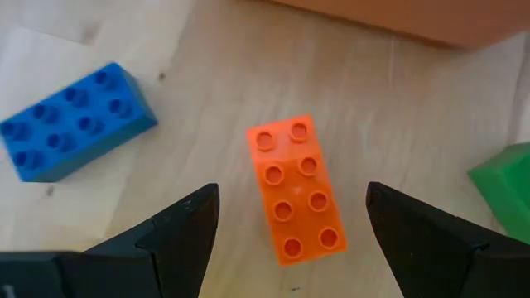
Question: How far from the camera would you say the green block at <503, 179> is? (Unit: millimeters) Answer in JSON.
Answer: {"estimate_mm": 122}

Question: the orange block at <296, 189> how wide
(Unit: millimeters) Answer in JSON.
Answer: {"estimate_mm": 30}

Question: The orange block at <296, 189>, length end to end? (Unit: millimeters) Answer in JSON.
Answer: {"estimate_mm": 61}

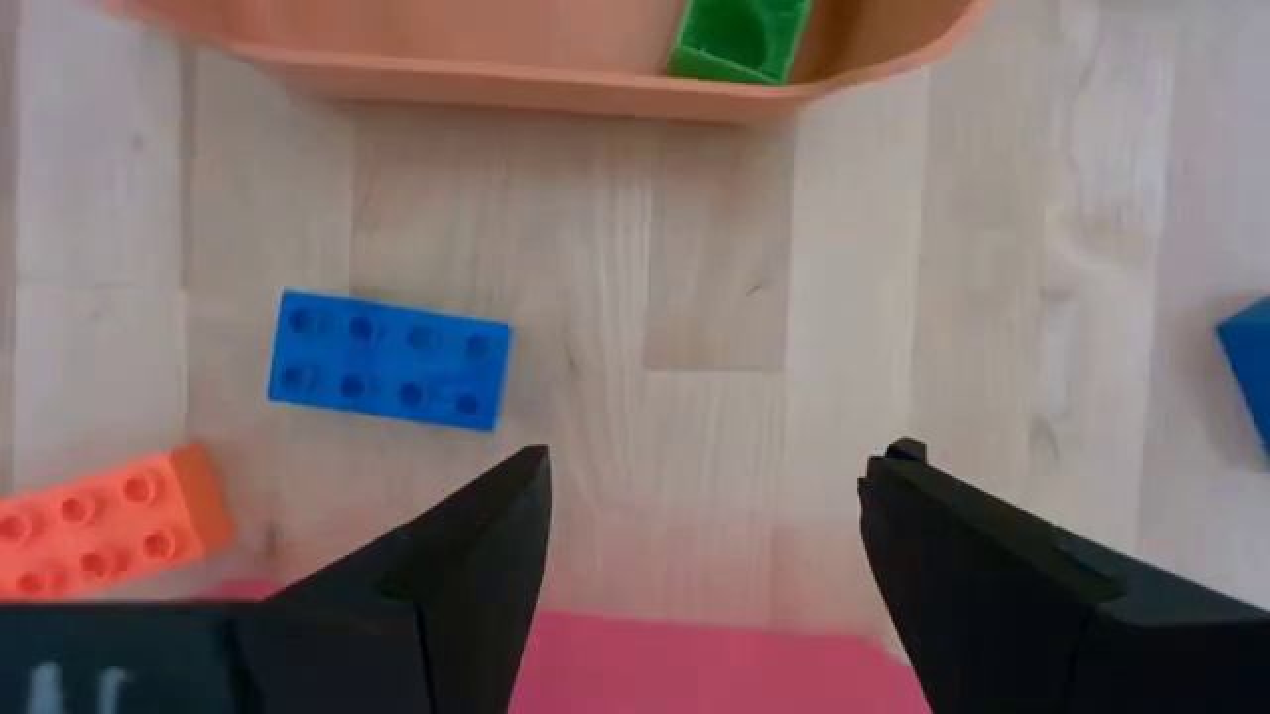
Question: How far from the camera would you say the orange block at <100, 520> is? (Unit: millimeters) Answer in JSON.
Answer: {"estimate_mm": 172}

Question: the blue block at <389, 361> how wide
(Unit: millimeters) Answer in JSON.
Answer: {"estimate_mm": 31}

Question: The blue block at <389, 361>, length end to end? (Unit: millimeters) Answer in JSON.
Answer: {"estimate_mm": 64}

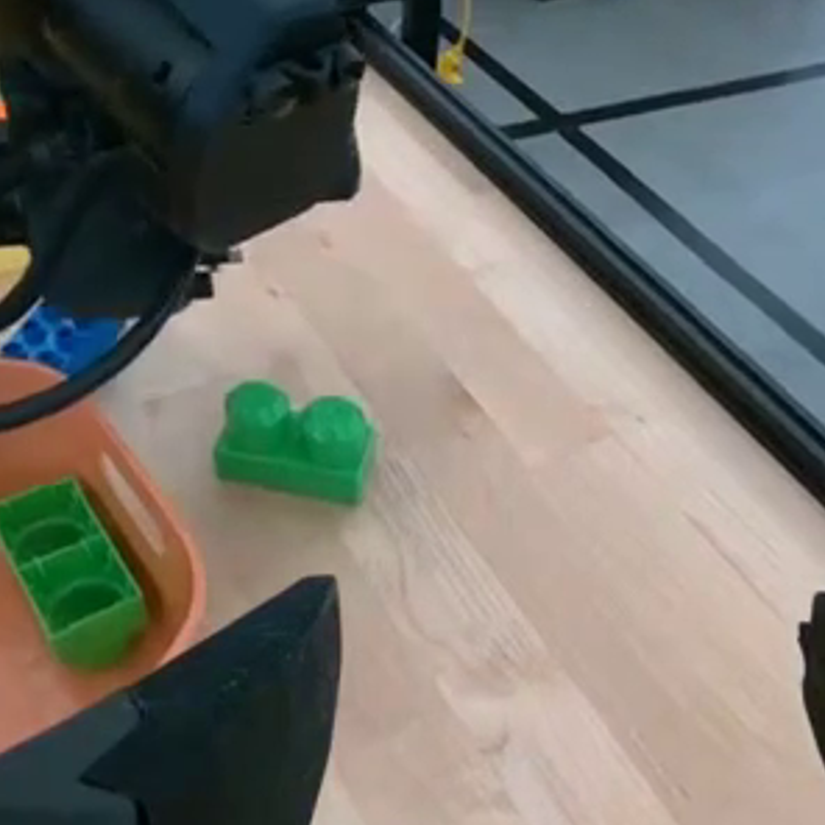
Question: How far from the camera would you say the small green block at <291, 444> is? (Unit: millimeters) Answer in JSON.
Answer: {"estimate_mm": 380}

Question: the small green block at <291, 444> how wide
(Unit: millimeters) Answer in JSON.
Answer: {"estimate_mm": 36}

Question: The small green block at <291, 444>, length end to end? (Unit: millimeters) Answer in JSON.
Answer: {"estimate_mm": 63}

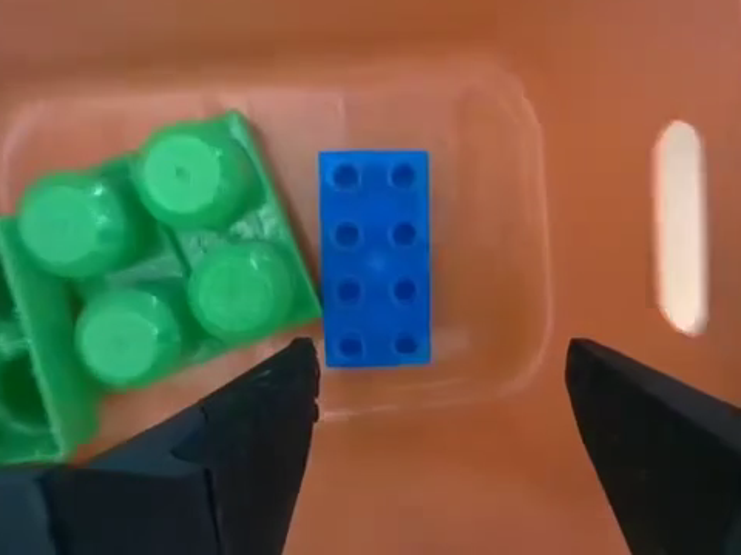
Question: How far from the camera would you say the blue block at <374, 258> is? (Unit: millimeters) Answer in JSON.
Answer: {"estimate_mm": 129}

